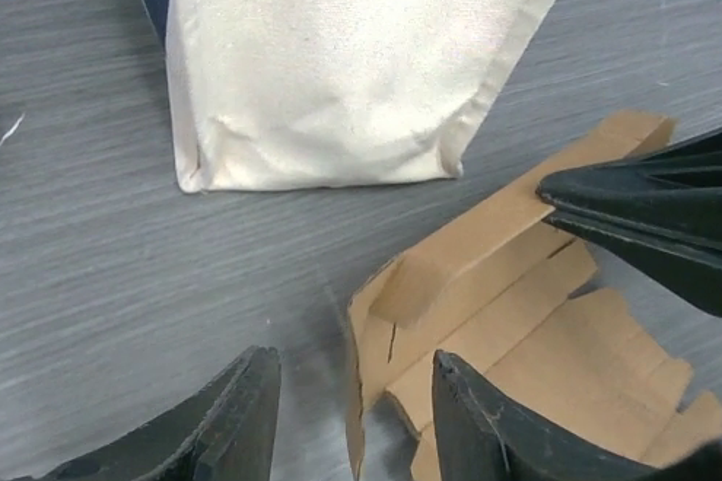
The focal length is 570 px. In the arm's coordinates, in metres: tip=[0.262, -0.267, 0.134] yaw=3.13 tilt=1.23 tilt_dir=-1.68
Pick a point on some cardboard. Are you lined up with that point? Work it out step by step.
Cardboard: at (484, 292)
Where the gripper would land if lowered vertically: (288, 422)
Error right in the image ≈ 0.095 m
Error up in the image ≈ 0.065 m
Image right, in the arm's axes = (cos(yaw), sin(yaw)) = (cos(3.13), sin(3.13)) = (-1.000, 0.012)
Image up, in the arm's axes = (-sin(yaw), cos(yaw)) = (-0.012, -1.000)
Move = error right × image right + error up × image up = 0.095 × (-1.000, 0.012) + 0.065 × (-0.012, -1.000) = (-0.096, -0.064) m
Goal = tip + move = (0.262, -0.267) + (-0.096, -0.064) = (0.166, -0.331) m
Distance to move = √((-0.096)² + (-0.064)²) = 0.115 m
Lined up (within 0.02 m)? 0.115 ≥ 0.02, so no
